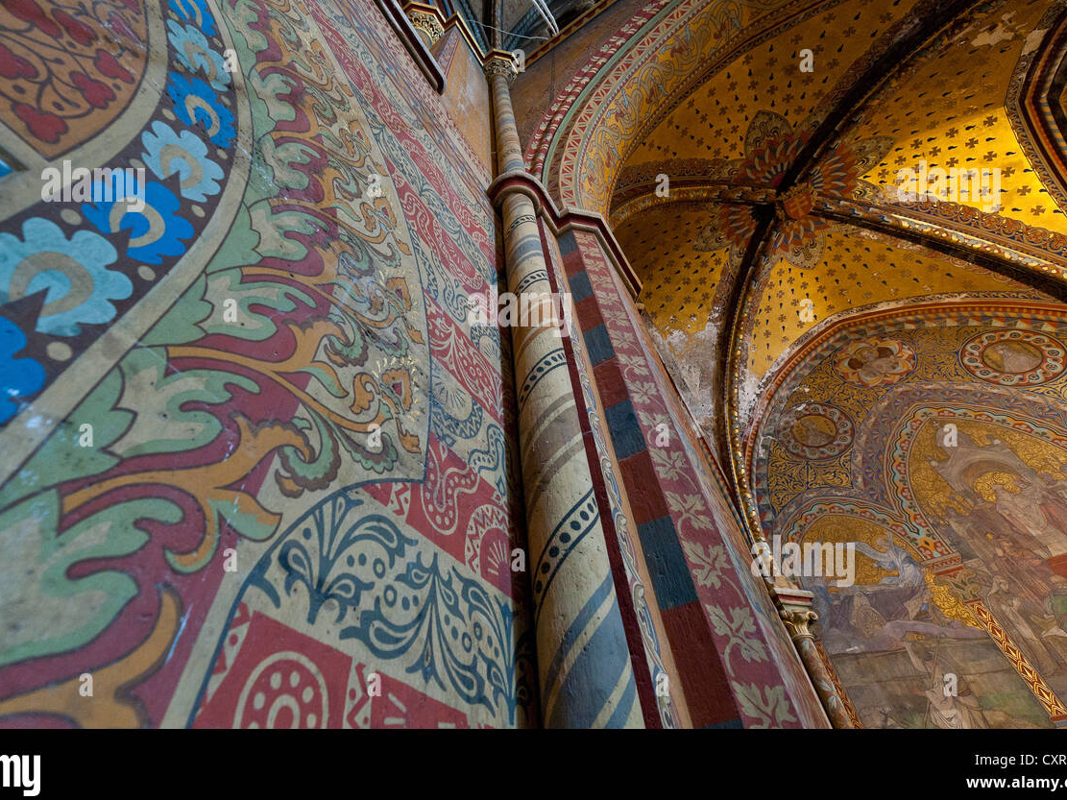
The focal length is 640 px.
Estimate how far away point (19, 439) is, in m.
2.460
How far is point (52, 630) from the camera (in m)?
2.380
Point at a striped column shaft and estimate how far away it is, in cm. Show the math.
Location: (560, 490)
Edge pixels: (495, 70), (594, 724)
Size in pixels = sqrt((594 - 495)^2 + (724 - 70)^2) = 661 px
True size ≈ 350.0 cm
Distance from the camera = focal length * true size / size in pixels = 640 * 350.0 / 661 = 338.9 cm
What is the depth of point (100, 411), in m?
2.571
